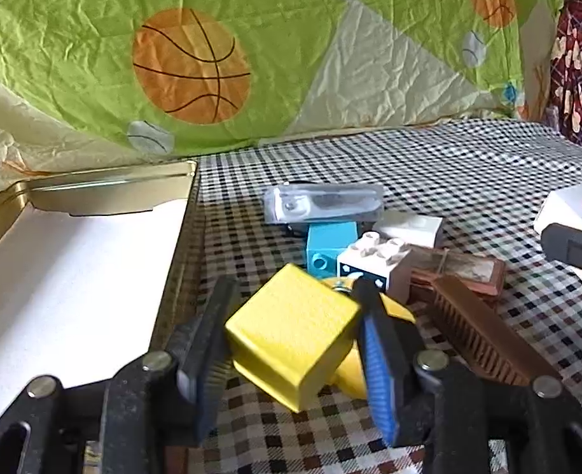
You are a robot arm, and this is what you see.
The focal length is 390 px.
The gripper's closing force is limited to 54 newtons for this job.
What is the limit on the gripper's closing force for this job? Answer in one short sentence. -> The closing force is limited to 54 newtons.
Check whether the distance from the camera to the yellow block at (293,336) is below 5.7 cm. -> no
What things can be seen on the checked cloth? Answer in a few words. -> Blocks, a comb, a gold-rimmed tray, a clear plastic item
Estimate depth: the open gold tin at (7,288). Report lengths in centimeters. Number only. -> 23.0
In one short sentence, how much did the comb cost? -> I can't tell the comb's price from a photo.
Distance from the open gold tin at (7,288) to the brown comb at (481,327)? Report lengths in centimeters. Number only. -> 30.4
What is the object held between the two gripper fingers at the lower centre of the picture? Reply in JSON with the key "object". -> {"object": "yellow block"}
